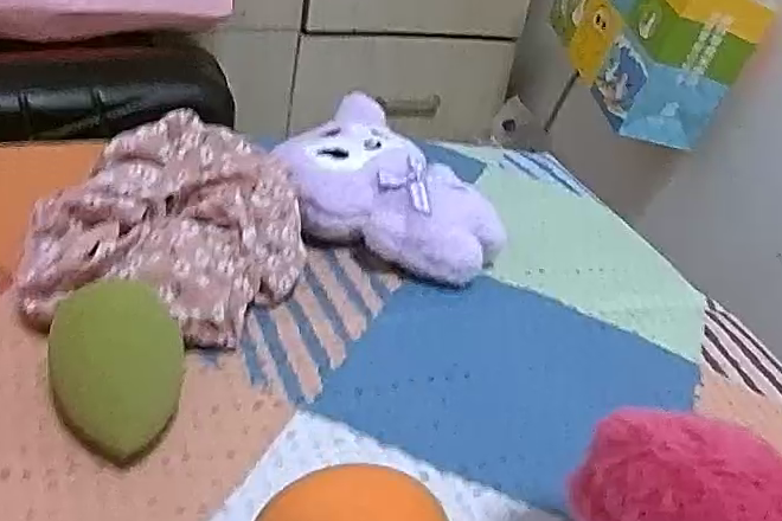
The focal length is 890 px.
Moving the green sponge away from the photo's centre by pulling: which side is the puller on, left or right? Format: JSON Answer: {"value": "left"}
Would pulling the green sponge to the right bring it closer to the centre of the photo? Format: JSON Answer: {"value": "yes"}
